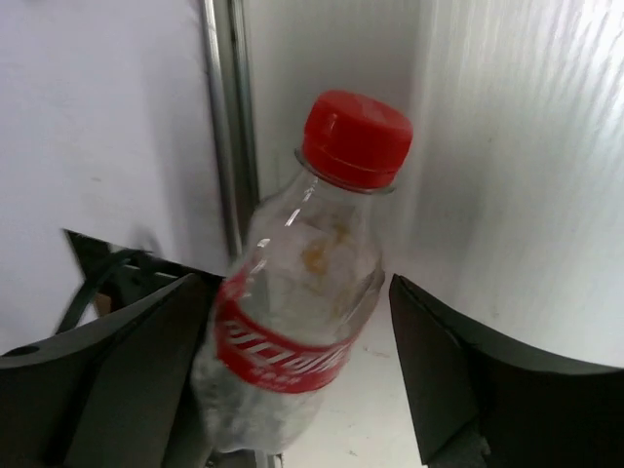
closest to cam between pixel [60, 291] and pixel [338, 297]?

pixel [338, 297]

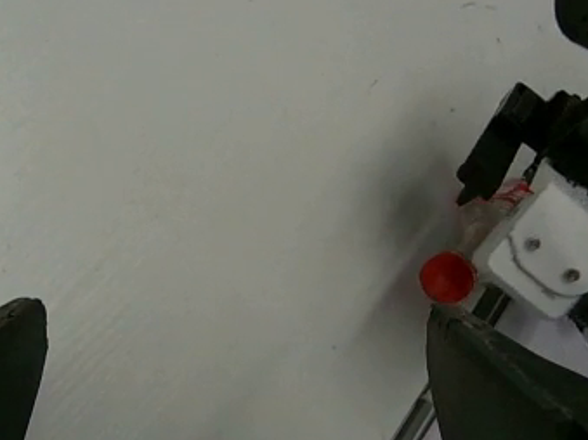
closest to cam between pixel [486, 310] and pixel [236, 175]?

pixel [236, 175]

